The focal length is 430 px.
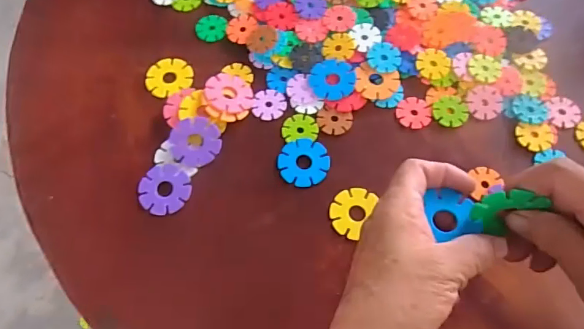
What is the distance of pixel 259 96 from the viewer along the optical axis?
1.308 ft

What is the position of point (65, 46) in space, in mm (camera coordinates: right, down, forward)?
(-220, -115, 417)

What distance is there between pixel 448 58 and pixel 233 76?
0.204 m

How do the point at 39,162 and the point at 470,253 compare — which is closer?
the point at 470,253

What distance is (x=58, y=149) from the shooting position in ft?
1.232

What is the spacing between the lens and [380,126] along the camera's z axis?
1.275 feet

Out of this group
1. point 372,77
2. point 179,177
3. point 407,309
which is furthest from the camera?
point 372,77

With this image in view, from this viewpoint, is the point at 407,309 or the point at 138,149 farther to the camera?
the point at 138,149

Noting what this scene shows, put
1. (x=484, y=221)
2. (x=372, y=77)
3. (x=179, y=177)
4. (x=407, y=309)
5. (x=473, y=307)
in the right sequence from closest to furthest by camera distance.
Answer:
(x=407, y=309)
(x=484, y=221)
(x=473, y=307)
(x=179, y=177)
(x=372, y=77)

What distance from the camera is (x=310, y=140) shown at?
0.379 metres

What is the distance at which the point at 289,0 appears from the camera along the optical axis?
0.429 m

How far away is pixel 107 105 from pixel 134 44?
7.2 cm

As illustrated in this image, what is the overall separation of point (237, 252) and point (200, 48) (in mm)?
209

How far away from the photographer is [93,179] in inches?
14.43

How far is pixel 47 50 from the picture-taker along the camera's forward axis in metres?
0.414

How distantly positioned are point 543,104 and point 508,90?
33mm

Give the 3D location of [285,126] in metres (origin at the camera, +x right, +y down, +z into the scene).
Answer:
(-0.006, -0.034, 0.387)

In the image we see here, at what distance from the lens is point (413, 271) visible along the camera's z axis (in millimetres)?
216

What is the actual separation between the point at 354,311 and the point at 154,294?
17.2cm

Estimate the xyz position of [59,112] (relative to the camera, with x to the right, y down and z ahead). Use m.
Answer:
(-0.210, -0.047, 0.387)

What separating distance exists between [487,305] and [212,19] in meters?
0.359

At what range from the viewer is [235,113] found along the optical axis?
1.260ft
